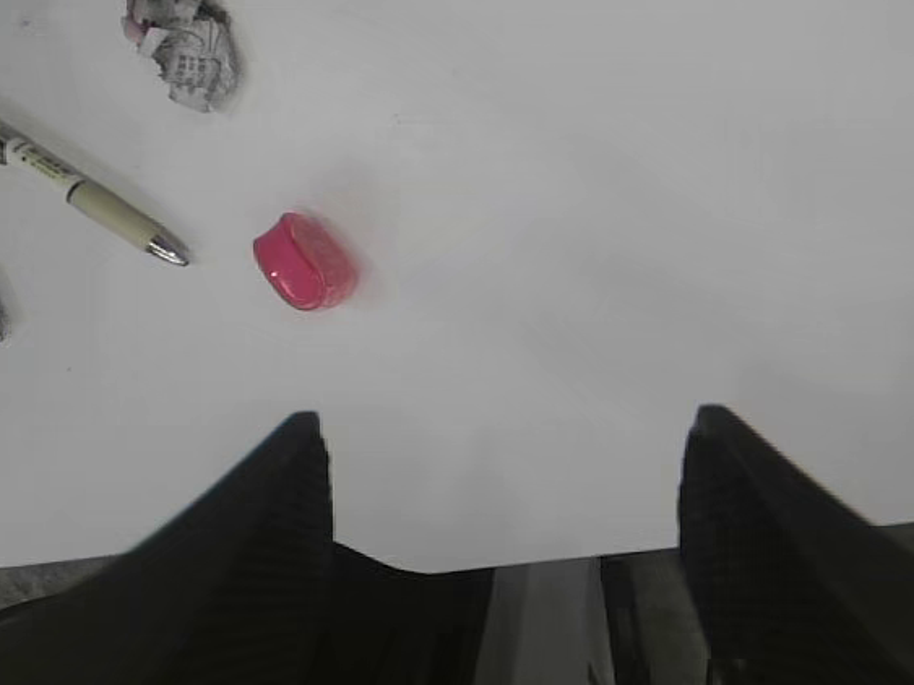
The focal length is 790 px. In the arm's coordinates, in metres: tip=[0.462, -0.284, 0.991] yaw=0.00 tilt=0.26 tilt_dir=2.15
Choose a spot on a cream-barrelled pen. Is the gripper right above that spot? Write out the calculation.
Cream-barrelled pen: at (8, 148)
Where the gripper would land: (564, 223)
Error right in the image ≈ -0.231 m
Error up in the image ≈ 0.028 m
Image right, in the arm's axes = (cos(yaw), sin(yaw)) = (cos(0.00), sin(0.00)) = (1.000, 0.000)
Image up, in the arm's axes = (-sin(yaw), cos(yaw)) = (0.000, 1.000)
Move = error right * image right + error up * image up = -0.231 * (1.000, 0.000) + 0.028 * (0.000, 1.000) = (-0.231, 0.028) m
Goal = tip + move = (0.462, -0.284) + (-0.231, 0.028) = (0.231, -0.256) m
Length of the move = sqrt((-0.231)^2 + 0.028^2) = 0.233 m
Lined up (within 0.02 m)? 0.233 >= 0.02, so no
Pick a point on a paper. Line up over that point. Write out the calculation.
Paper: at (177, 28)
Where the gripper would land: (564, 223)
Error right in the image ≈ -0.152 m
Error up in the image ≈ 0.075 m
Image right, in the arm's axes = (cos(yaw), sin(yaw)) = (cos(0.00), sin(0.00)) = (1.000, 0.000)
Image up, in the arm's axes = (-sin(yaw), cos(yaw)) = (0.000, 1.000)
Move = error right * image right + error up * image up = -0.152 * (1.000, 0.000) + 0.075 * (0.000, 1.000) = (-0.152, 0.075) m
Goal = tip + move = (0.462, -0.284) + (-0.152, 0.075) = (0.310, -0.209) m
Length of the move = sqrt((-0.152)^2 + 0.075^2) = 0.169 m
Lined up before the move (within 0.02 m)? 0.169 >= 0.02, so no
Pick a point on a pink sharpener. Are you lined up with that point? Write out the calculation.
Pink sharpener: at (304, 263)
Where the gripper would land: (564, 223)
Error right in the image ≈ -0.095 m
Error up in the image ≈ -0.011 m
Image right, in the arm's axes = (cos(yaw), sin(yaw)) = (cos(0.00), sin(0.00)) = (1.000, 0.000)
Image up, in the arm's axes = (-sin(yaw), cos(yaw)) = (0.000, 1.000)
Move = error right * image right + error up * image up = -0.095 * (1.000, 0.000) + (-0.011) * (0.000, 1.000) = (-0.095, -0.011) m
Goal = tip + move = (0.462, -0.284) + (-0.095, -0.011) = (0.367, -0.295) m
Length of the move = sqrt((-0.095)^2 + (-0.011)^2) = 0.096 m
Lined up (within 0.02 m)? 0.096 >= 0.02, so no
